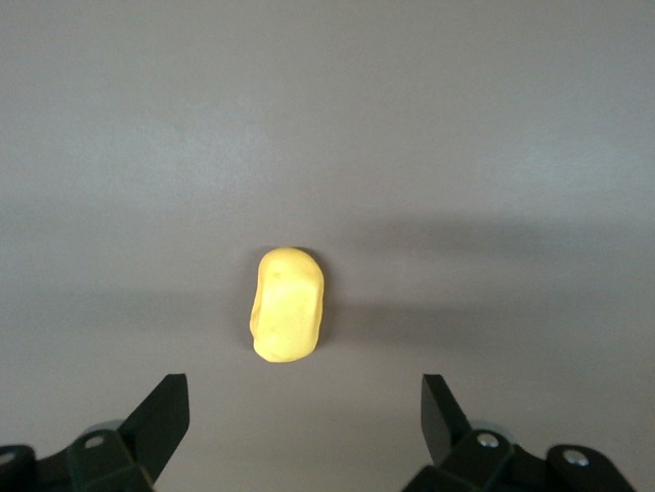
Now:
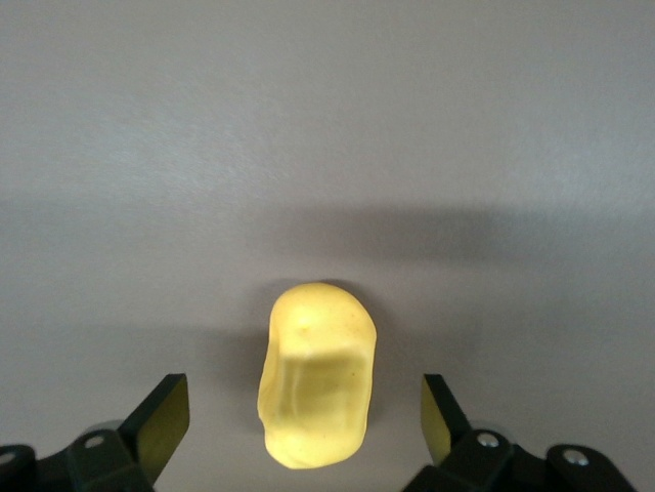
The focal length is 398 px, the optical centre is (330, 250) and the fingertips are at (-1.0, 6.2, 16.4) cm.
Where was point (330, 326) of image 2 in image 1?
[293, 272]
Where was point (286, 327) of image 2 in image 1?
[266, 272]
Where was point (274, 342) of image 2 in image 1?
[261, 282]
